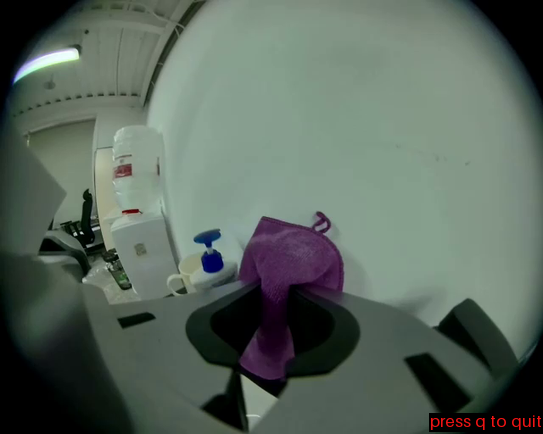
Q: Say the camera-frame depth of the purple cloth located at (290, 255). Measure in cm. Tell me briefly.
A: About 9.6 centimetres.
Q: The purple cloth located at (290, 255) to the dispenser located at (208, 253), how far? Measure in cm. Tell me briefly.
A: 12.7 centimetres
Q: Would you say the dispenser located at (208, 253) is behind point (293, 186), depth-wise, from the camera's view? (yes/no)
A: Yes
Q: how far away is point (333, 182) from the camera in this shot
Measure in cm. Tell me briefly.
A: 10.0 centimetres or so.
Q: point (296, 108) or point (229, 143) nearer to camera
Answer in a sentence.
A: It looks like point (296, 108) is nearer.
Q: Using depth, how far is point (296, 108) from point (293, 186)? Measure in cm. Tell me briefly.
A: Somewhere around 7.8 centimetres.
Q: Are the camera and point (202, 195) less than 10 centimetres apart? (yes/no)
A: No
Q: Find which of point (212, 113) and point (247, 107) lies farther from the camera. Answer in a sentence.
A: Point (212, 113) is the more distant one.
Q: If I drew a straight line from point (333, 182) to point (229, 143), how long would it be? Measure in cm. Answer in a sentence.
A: It's about 15.1 centimetres.
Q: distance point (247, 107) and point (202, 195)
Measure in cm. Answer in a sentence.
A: They're about 18.6 centimetres apart.
